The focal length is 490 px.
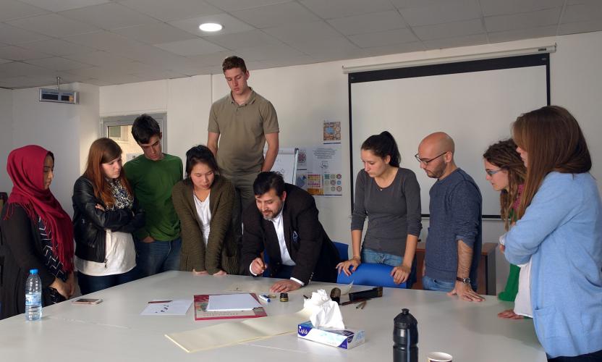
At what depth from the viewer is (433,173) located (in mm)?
2553

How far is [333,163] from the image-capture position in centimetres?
562

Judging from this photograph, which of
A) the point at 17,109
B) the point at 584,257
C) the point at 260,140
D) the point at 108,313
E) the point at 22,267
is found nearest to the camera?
the point at 584,257

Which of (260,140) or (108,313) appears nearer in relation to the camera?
(108,313)

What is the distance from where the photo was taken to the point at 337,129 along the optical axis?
220 inches

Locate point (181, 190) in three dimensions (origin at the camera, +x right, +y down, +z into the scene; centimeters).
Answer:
(-71, 5, 292)

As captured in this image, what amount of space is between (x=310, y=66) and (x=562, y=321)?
4.57 m

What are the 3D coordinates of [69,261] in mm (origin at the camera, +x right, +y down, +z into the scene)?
(-1324, 462, 2816)

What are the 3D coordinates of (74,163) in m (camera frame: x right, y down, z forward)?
(-3.10, -0.24, 6.72)

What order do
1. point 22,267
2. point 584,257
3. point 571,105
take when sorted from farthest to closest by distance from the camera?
point 571,105
point 22,267
point 584,257

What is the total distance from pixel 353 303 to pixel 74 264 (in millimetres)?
1732

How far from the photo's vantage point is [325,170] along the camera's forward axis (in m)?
5.66

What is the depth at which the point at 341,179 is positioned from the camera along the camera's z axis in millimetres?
5598

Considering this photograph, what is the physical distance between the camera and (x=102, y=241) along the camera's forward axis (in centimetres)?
283

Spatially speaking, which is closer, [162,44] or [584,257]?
[584,257]

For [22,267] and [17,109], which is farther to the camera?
[17,109]

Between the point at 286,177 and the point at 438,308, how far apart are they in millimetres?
3563

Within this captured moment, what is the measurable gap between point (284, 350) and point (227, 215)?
133 centimetres

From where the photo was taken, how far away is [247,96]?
350cm

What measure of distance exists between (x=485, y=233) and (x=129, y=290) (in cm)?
370

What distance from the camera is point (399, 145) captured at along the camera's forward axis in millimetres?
5340

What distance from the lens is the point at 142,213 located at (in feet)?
9.79

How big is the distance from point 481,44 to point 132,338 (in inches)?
173
